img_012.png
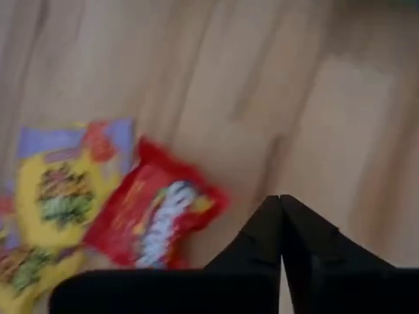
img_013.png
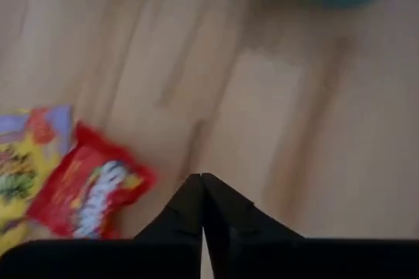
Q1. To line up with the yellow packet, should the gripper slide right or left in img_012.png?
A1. left

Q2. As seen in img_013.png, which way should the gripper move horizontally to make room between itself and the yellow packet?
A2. right

